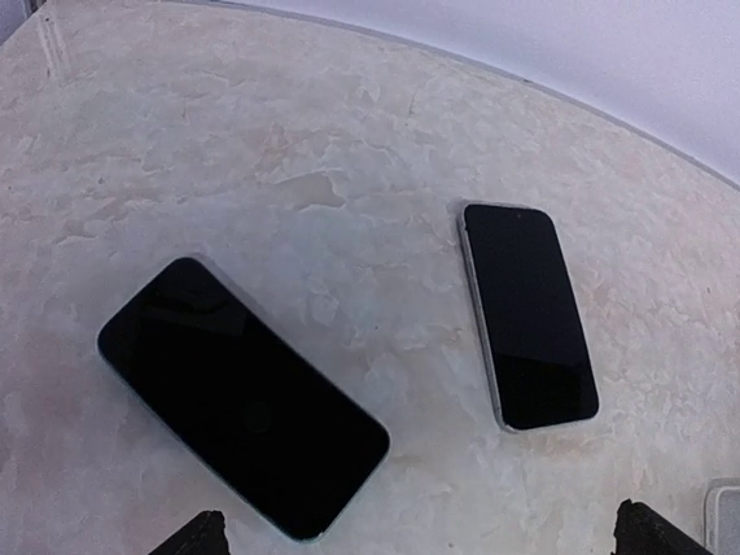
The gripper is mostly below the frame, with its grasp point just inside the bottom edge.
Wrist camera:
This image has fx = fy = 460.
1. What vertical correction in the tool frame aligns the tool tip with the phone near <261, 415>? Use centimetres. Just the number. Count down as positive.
5
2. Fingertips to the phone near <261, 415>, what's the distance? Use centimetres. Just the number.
13
